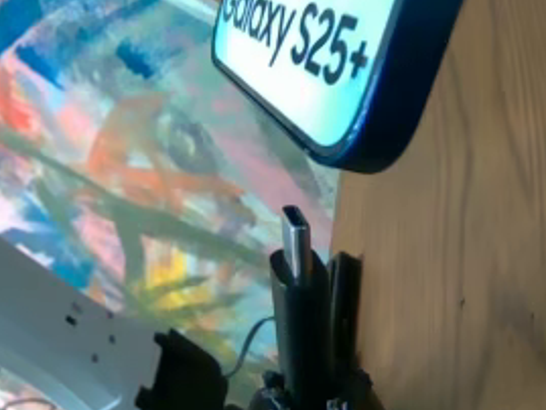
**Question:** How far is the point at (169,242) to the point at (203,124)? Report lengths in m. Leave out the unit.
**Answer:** 0.31

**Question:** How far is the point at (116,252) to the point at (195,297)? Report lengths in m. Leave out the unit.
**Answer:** 0.19

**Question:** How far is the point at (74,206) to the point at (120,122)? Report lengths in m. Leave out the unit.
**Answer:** 0.25

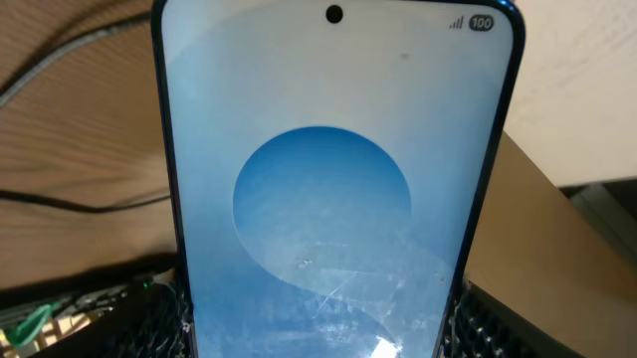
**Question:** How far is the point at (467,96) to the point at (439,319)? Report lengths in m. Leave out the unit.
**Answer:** 0.06

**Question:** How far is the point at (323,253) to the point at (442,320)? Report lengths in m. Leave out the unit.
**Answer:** 0.04

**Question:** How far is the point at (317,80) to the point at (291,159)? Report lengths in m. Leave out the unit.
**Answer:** 0.02

